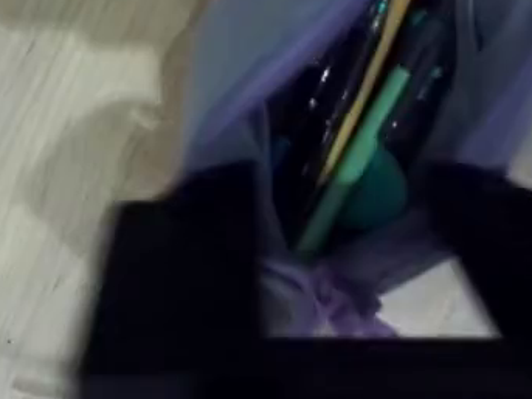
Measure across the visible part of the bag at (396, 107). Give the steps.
Real span ≈ 12.4 cm
Opposite edges: (209, 8), (506, 166)
Span in the image = √((506 - 209)² + (166 - 8)²) = 336 px
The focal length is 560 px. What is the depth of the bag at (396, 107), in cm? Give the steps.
Depth = focal length · real span / span in the image = 560 · 12.4 / 336 = 20.7 cm
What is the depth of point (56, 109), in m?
0.251
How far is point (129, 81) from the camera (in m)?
0.254
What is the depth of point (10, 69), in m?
0.247
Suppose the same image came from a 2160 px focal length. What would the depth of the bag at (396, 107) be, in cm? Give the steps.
Depth = focal length · real span / span in the image = 2160 · 12.4 / 336 = 79.7 cm
